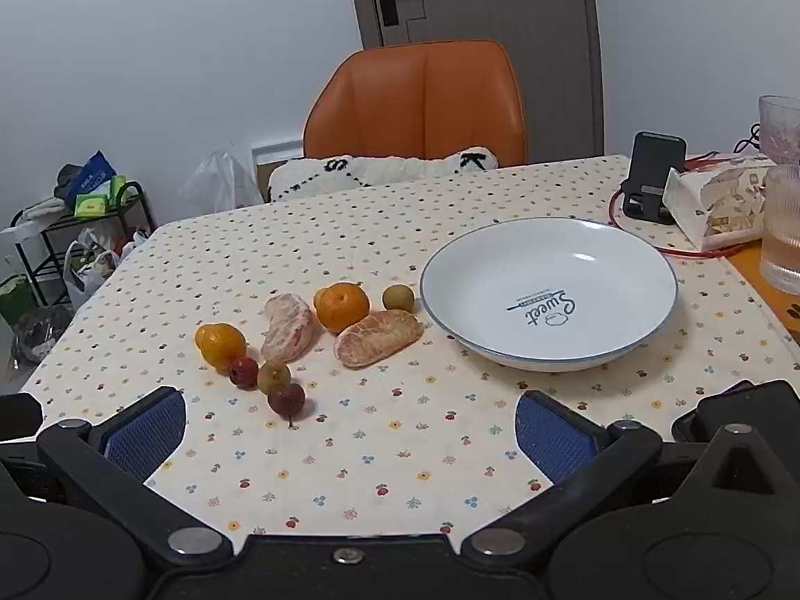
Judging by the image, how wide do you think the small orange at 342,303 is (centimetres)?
4.3 centimetres or so.

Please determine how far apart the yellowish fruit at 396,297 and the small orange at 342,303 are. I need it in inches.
It comes to 1.9 inches.

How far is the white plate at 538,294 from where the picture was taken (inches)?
Estimated at 16.5 inches.

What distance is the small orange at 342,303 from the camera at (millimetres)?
It's about 418 millimetres away.

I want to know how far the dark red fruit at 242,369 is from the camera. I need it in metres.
I'd estimate 0.388 metres.

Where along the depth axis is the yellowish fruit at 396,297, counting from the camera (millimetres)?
Its depth is about 436 millimetres.

